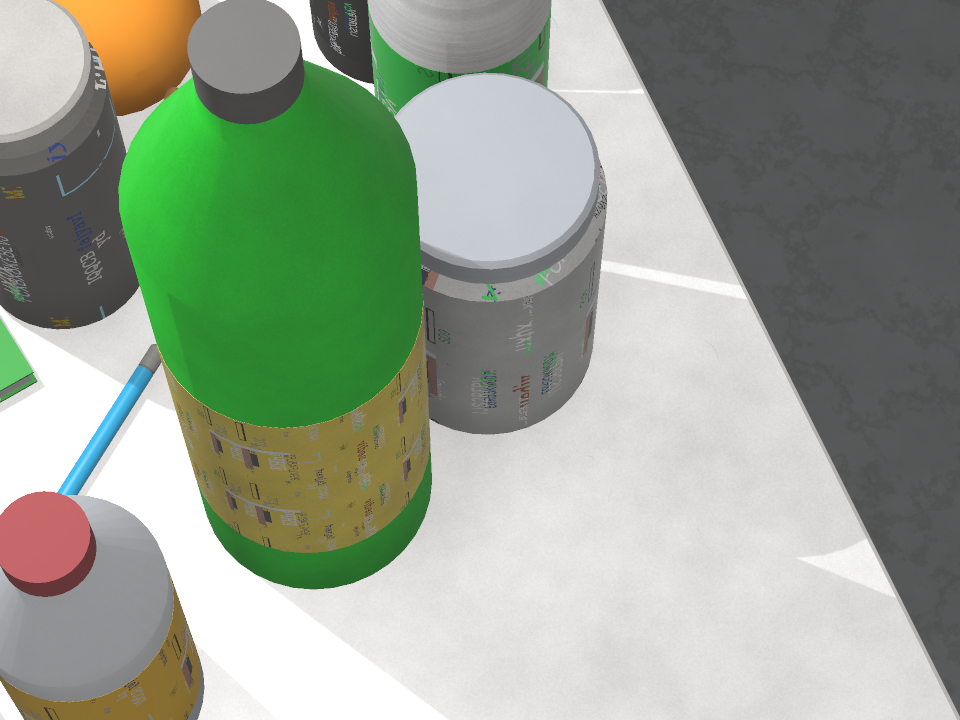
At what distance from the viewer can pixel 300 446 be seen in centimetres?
77.4

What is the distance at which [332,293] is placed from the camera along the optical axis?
2.259ft

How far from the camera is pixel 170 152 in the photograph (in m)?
0.673

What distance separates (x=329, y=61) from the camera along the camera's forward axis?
996 mm

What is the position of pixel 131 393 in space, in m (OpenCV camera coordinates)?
(-0.134, 0.013, 0.927)

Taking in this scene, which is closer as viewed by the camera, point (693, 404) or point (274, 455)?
point (274, 455)

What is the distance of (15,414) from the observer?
3.053ft

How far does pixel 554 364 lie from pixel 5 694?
0.773ft

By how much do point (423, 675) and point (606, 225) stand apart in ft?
0.658

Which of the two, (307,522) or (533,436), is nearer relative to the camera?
(307,522)

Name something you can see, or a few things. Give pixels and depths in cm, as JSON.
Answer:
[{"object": "jar", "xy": [505, 248], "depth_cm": 80.1}]

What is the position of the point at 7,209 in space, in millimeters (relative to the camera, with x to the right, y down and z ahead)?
(-167, -53, 849)

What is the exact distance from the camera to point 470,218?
80.6 cm

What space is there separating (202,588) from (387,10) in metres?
0.228

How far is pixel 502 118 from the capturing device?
32.35 inches

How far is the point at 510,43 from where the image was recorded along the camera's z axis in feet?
2.775

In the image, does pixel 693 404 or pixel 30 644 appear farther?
pixel 693 404

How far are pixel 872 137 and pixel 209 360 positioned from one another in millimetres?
1389
